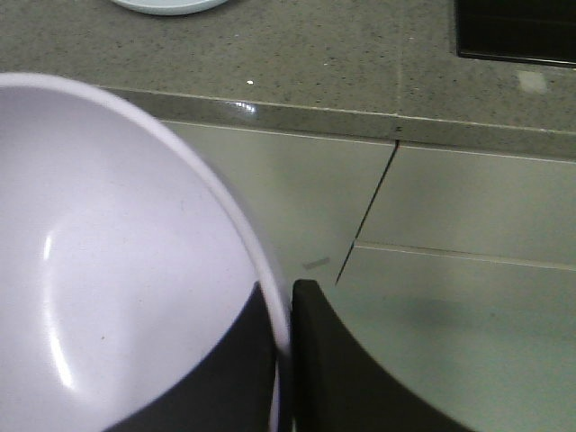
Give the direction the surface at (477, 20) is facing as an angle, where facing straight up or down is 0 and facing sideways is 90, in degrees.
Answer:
3°
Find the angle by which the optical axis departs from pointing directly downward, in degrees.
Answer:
23°
